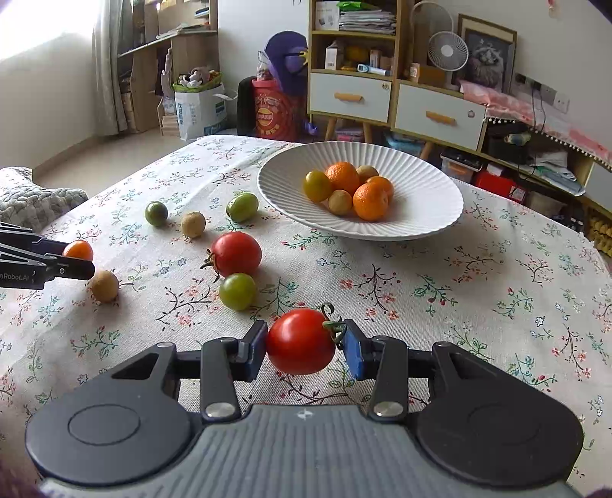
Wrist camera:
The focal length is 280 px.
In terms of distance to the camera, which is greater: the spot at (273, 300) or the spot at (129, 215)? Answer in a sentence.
The spot at (129, 215) is farther.
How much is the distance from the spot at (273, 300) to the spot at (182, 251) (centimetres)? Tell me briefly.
Roughly 10.7 centimetres.
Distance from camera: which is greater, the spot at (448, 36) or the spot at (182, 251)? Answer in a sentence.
The more distant is the spot at (448, 36).
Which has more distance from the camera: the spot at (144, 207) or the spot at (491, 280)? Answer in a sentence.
The spot at (144, 207) is further.
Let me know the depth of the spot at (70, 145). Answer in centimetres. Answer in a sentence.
It's roughly 153.8 centimetres from the lens.
